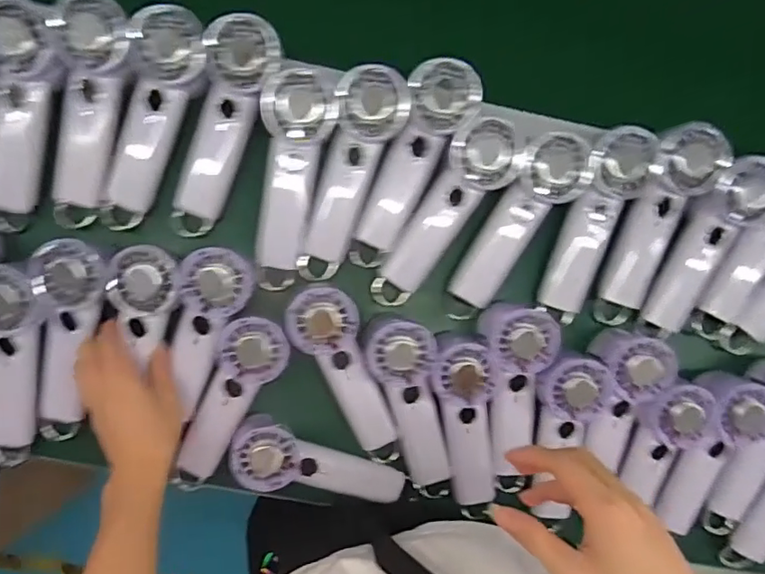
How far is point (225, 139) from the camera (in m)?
0.522
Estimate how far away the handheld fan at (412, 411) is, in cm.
58.1
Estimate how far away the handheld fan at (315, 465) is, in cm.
58.0
